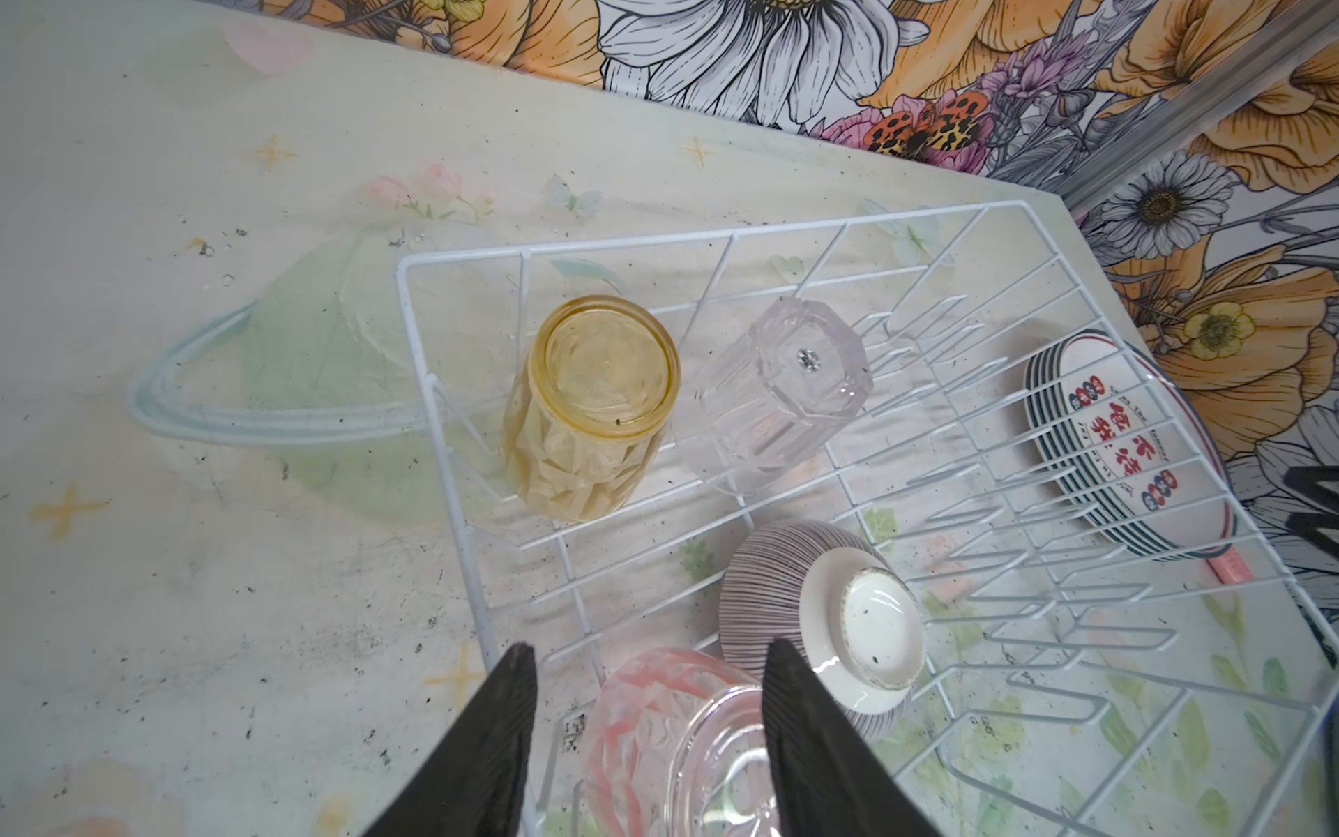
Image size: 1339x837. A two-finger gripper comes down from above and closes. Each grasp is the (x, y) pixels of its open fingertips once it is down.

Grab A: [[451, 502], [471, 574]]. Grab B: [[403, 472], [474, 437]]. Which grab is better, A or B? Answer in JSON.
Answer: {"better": "B", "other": "too_narrow"}

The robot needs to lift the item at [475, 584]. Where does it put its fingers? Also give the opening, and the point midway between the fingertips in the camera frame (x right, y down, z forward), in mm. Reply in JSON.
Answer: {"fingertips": [[411, 510], [487, 488]], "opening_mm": 27, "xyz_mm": [-76, 34, 176]}

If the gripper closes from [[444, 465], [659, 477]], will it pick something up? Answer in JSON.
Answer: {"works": false, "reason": "slips"}

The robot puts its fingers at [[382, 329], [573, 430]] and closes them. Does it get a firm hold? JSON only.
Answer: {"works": false, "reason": "finger_hits_object"}

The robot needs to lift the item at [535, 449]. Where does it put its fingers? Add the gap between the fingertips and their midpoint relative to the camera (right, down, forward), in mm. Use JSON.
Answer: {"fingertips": [[501, 363], [677, 456]], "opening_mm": 88, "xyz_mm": [-28, 3, 214]}

